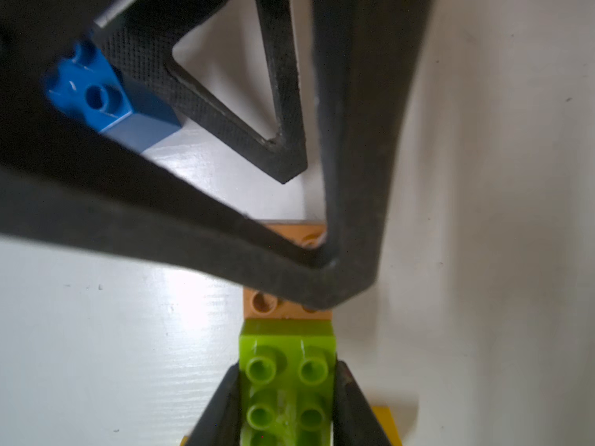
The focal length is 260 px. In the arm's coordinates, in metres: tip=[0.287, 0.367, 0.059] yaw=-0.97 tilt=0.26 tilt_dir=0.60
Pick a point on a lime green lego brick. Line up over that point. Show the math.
Lime green lego brick: pixel (288, 349)
Going straight down, the gripper lands at: (279, 382)
Offset right in the picture ~ 0.002 m
Offset up in the picture ~ 0.019 m
Picture right, in the arm's axes = (cos(yaw), sin(yaw)) = (cos(-0.97), sin(-0.97)) = (0.565, -0.825)
Picture up, in the arm's axes = (-sin(yaw), cos(yaw)) = (0.825, 0.565)
Move = offset right * picture right + offset up * picture up = 0.002 * (0.565, -0.825) + 0.019 * (0.825, 0.565) = (0.017, 0.009) m
Goal = tip + move = (0.287, 0.367) + (0.017, 0.009) = (0.304, 0.376) m
Distance to move = sqrt(0.017**2 + 0.009**2) = 0.019 m
Already lined up (within 0.02 m)? 0.019 < 0.02, so yes
